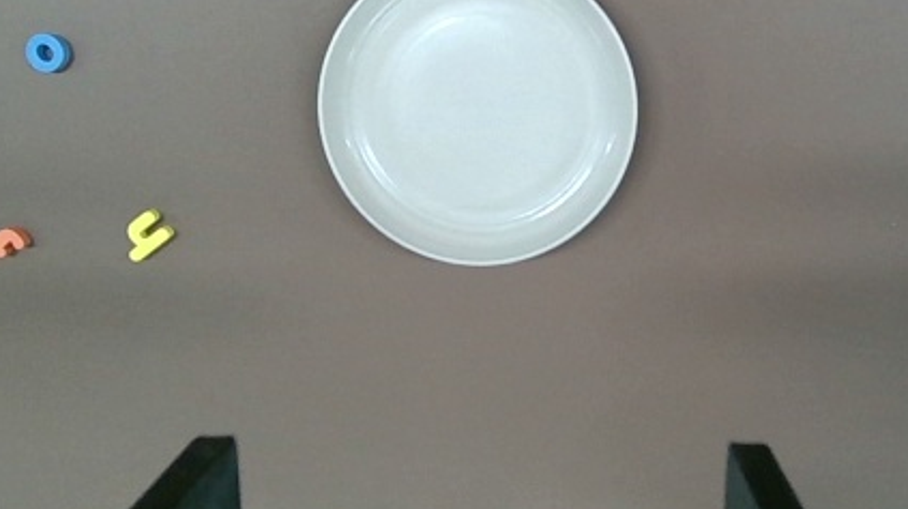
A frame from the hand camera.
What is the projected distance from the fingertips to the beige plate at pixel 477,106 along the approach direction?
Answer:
381 mm
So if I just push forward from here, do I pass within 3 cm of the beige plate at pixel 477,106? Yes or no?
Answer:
no
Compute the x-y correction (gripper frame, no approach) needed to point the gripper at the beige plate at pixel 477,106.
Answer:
left 29 mm, up 49 mm
